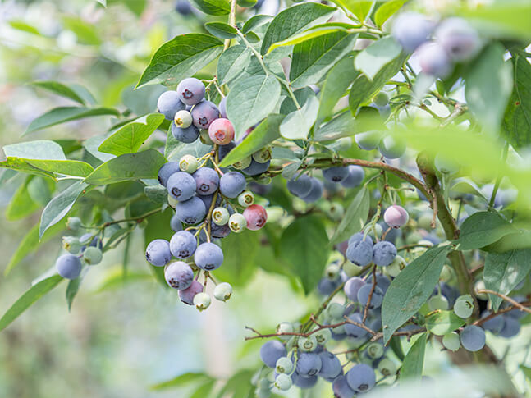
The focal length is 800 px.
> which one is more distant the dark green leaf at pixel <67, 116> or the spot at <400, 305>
The dark green leaf at pixel <67, 116>
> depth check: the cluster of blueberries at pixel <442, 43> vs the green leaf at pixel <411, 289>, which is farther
The green leaf
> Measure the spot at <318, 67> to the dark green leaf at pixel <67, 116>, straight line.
Approx. 198 mm
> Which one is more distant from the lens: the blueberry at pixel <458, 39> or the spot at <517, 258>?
The spot at <517, 258>
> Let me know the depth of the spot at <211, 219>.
Approx. 366 mm
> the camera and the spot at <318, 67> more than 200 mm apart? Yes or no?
Yes
